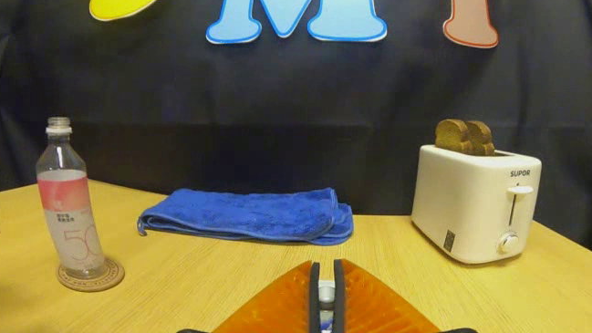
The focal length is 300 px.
The image puts the point at [538, 127] at a depth of 46.9 cm.
The distance from the camera to the point at [534, 83] is 45.8 cm.
The actual distance between the point at [86, 240] and the point at [544, 7] is close to 96.5 cm.
The point at [538, 127] lies at a distance from the point at [212, 223] of about 68.8 cm.
The point at [451, 279] appears at a camera distance of 30.2 cm.
The estimated depth of the point at [212, 223] from the camera is 44.3 cm.
